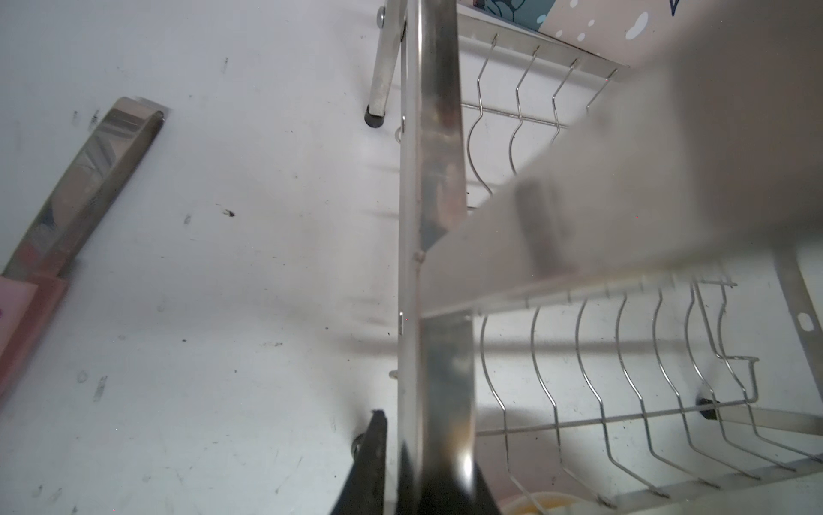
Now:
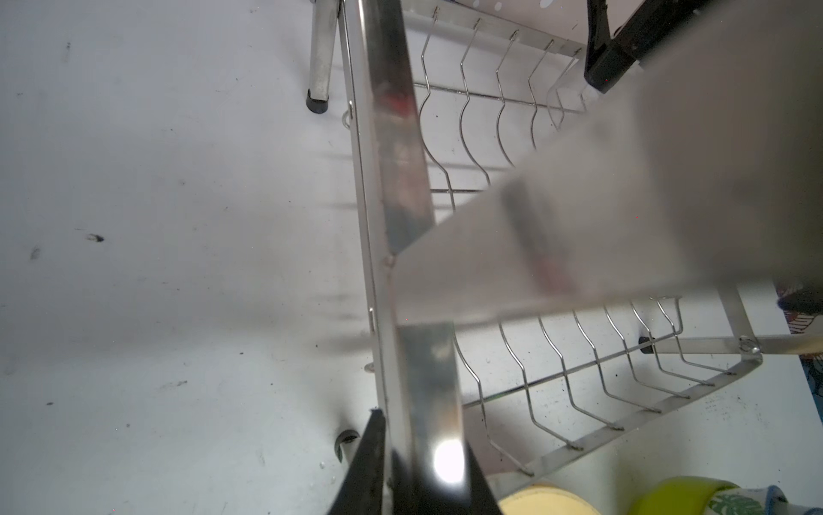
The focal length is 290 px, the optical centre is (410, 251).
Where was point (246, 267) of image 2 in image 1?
[292, 261]
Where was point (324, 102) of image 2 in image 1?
[380, 118]
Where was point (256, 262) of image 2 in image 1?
[302, 258]
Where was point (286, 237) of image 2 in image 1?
[330, 238]
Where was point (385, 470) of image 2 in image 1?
on the gripper
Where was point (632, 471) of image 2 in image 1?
out of view
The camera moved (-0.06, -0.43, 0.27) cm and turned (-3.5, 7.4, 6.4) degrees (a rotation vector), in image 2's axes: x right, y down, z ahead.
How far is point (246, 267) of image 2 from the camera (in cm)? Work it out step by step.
Same point in image 1: (292, 261)
Lens distortion: small
With the camera's turn undone = (292, 261) rotated by (3.5, -7.4, -6.4) degrees = (247, 259)
Parallax in y = 259 - 267 = -8 px, too small to triangulate
Depth by eye ≈ 17.8 cm
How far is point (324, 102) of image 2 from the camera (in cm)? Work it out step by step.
Same point in image 1: (380, 118)
Lens distortion: small, but non-square pixels can throw off triangulation
Depth by eye ≈ 21.4 cm
